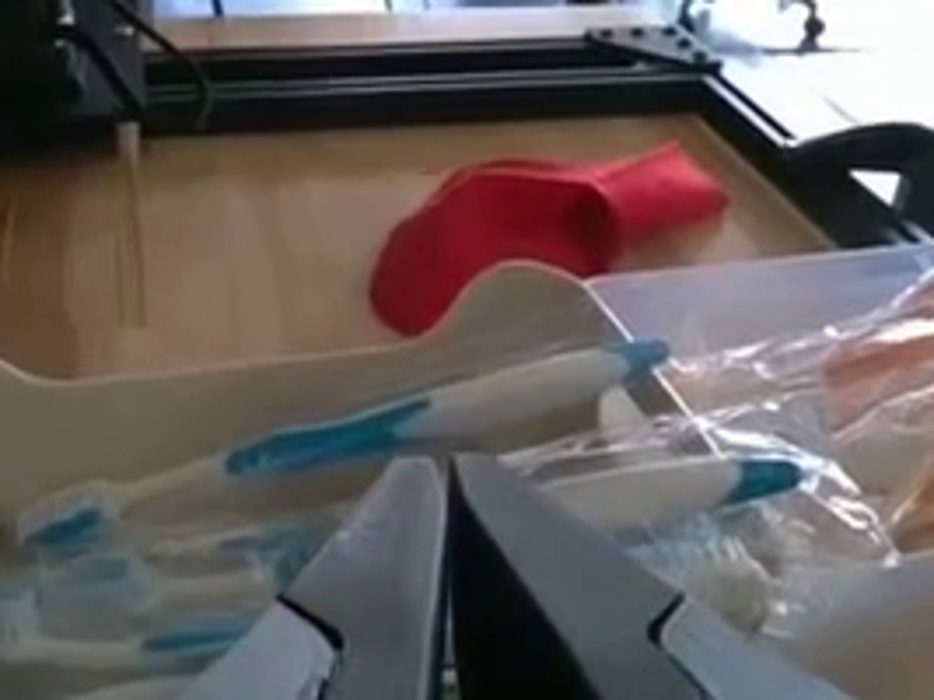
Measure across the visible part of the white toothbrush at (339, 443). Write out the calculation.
Physical size ≈ 17.9 cm
Edge pixels: (15, 536), (668, 351)
Size in the image = √((668 - 15)² + (536 - 351)²) = 679 px
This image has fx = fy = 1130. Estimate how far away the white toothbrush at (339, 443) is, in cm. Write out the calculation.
Depth = focal length × physical size / size in the image = 1130 × 17.9 / 679 = 29.8 cm
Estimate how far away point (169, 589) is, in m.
0.27
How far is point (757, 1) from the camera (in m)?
3.40
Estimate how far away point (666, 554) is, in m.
0.21
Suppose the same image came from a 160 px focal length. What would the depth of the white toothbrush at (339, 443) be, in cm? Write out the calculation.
Depth = focal length × physical size / size in the image = 160 × 17.9 / 679 = 4.2 cm
